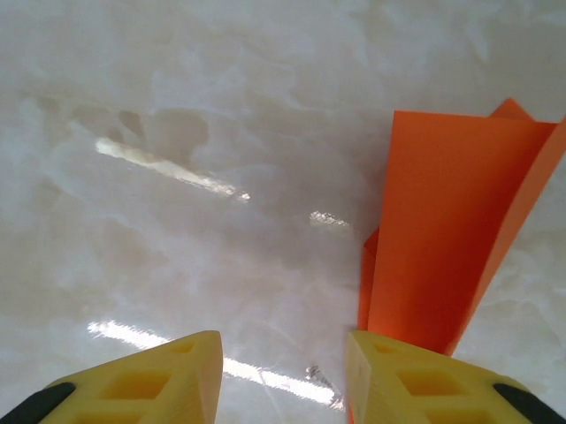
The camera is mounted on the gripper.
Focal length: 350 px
**Assess if the spot at pixel column 198, row 211 is at a larger distance from the camera than the spot at pixel column 104, row 395.**
yes

**depth from camera for the spot at pixel column 528, row 397
Round it.**
6 cm

**The spot at pixel column 353, row 125 — depth? Round it.**
15 cm

**Tell me the distance from the viewpoint to the spot at pixel column 27, row 347. Round it.**
16 cm

**What's the as-the-crow-flies distance from the spot at pixel column 202, row 60 to the spot at pixel column 528, row 397? Round it.**
15 cm

**Distance between the spot at pixel column 104, row 395 and the spot at pixel column 27, row 347 please
Round it.**
13 cm

